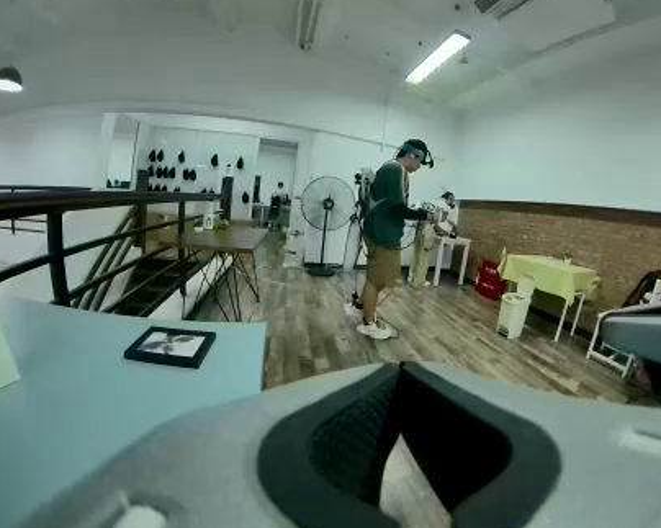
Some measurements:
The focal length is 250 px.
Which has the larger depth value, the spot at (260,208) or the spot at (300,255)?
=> the spot at (260,208)
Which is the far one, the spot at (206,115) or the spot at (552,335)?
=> the spot at (206,115)
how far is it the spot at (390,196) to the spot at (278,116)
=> 265cm
